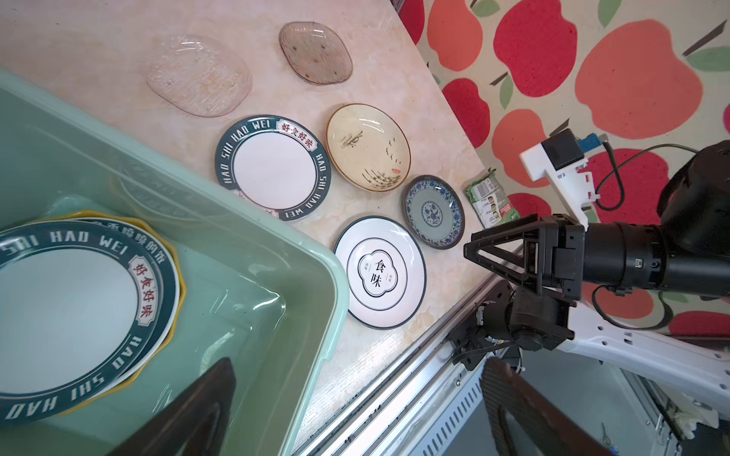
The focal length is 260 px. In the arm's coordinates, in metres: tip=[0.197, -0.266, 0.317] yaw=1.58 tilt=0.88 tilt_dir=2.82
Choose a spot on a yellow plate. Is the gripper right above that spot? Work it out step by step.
Yellow plate: pixel (181, 282)
Where the gripper would land: (279, 337)
Offset right in the picture ≈ -0.125 m
Offset up in the picture ≈ 0.063 m
Picture right, in the arm's axes = (cos(yaw), sin(yaw)) = (cos(1.58), sin(1.58)) = (-0.009, 1.000)
Picture up, in the arm's axes = (-sin(yaw), cos(yaw)) = (-1.000, -0.009)
Move = offset right · picture right + offset up · picture up = -0.125 · (-0.009, 1.000) + 0.063 · (-1.000, -0.009) = (-0.062, -0.126) m
Goal = tip + move = (0.197, -0.266) + (-0.062, -0.126) = (0.135, -0.392) m
Length of the move = √((-0.062)² + (-0.126)²) = 0.140 m
Lined up (within 0.02 m)? 0.140 ≥ 0.02, so no
